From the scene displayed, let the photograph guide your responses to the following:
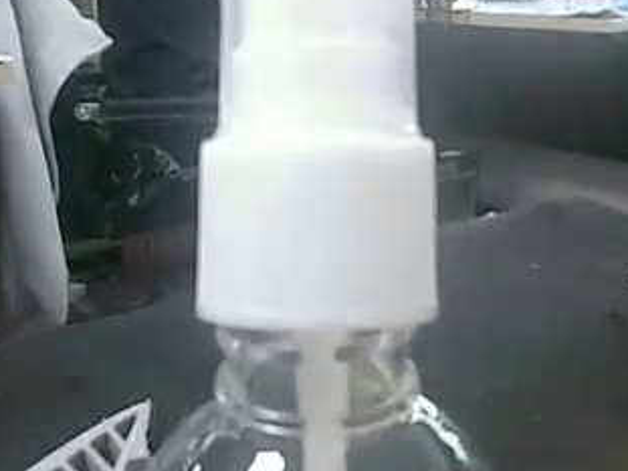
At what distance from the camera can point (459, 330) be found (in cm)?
35.2

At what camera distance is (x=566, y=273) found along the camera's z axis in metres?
0.41

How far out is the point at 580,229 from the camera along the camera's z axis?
46.2 cm

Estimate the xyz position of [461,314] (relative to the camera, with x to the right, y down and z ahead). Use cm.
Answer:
(5.8, 3.1, 36.7)

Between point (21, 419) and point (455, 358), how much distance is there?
0.15m

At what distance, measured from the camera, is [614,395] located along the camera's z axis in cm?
30.6

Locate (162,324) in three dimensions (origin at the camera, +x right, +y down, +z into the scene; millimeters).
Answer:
(-59, 35, 357)

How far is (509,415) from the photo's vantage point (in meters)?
0.29

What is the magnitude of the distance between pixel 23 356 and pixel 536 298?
205 mm

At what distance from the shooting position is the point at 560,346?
1.113 feet

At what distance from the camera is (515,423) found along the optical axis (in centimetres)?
28.9

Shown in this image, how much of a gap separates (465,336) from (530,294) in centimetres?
5.3

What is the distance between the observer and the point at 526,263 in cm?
41.9

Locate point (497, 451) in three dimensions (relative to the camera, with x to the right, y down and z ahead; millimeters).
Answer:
(54, 64, 273)

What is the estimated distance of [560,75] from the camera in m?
1.95
